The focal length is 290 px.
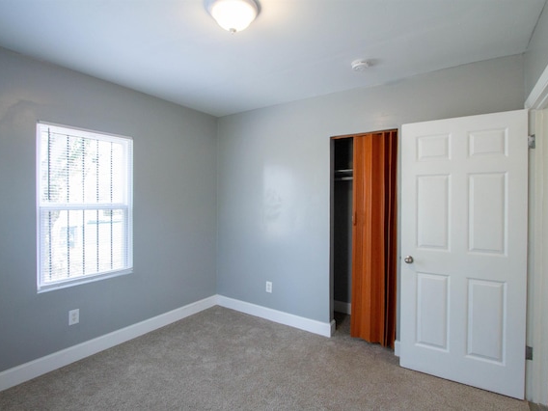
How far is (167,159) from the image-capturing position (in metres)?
3.29

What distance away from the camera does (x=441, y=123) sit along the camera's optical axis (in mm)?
2307

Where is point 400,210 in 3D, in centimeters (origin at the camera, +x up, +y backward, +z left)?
(-5, -263, -114)

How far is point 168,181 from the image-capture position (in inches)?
130

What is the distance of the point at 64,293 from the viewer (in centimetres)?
248

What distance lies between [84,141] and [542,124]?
360 cm

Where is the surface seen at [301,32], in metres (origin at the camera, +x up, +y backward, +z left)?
(1.14, -1.93, -0.18)

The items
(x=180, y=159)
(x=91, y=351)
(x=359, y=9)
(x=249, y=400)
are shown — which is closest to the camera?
(x=359, y=9)

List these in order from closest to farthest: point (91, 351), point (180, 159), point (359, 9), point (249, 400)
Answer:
1. point (359, 9)
2. point (249, 400)
3. point (91, 351)
4. point (180, 159)

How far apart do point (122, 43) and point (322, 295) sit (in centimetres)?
284

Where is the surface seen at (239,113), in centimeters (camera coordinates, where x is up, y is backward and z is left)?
(117, -372, 44)

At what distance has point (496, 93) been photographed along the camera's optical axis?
2.29 metres

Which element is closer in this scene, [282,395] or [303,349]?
[282,395]

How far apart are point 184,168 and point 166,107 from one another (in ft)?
2.30

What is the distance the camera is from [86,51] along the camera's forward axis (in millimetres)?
2199

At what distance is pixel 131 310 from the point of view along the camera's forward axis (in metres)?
2.98

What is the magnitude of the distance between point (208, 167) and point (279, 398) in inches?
107

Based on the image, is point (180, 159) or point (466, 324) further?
point (180, 159)

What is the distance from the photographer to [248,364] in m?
2.50

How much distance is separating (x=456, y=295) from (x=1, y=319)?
341 cm

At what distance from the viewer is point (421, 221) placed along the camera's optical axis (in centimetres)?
241

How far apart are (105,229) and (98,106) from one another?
1144mm

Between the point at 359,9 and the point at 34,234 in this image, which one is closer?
the point at 359,9
